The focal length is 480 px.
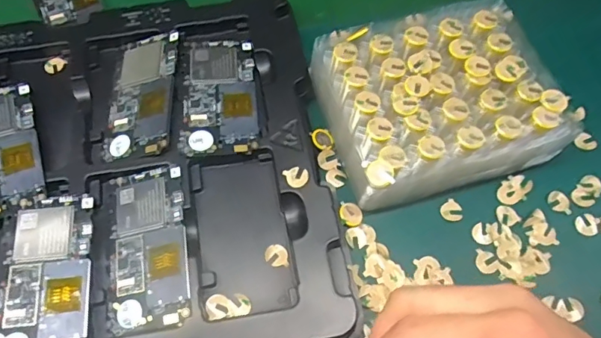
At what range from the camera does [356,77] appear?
390 mm

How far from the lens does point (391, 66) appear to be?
395mm

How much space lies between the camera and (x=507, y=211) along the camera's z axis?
0.404 metres

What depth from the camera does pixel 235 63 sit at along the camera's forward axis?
43.7 centimetres

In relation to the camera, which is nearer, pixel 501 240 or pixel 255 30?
pixel 501 240

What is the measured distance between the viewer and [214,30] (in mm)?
459

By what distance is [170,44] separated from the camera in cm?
43.2

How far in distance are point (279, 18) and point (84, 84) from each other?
0.191m

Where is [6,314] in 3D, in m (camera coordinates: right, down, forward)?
(-0.208, 0.103, 0.325)

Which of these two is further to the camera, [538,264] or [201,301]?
[538,264]

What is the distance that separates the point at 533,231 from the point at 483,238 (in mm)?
42

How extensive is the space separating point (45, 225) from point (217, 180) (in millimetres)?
136

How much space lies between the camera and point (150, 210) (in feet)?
1.217

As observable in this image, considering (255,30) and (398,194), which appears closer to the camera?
(398,194)

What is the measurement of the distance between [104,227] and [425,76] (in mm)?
282

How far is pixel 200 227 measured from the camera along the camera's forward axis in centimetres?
37.9

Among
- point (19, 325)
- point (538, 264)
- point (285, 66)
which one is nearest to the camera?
point (19, 325)

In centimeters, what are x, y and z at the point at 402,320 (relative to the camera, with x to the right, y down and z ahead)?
(5.1, 7.7, 24.4)

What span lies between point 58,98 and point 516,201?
0.405m

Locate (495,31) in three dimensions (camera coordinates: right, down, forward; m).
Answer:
(0.164, -0.115, 0.417)

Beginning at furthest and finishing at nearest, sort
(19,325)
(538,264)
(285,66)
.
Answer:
(285,66) > (538,264) > (19,325)

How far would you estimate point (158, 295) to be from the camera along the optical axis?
0.340 meters

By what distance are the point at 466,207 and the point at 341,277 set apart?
12.3cm
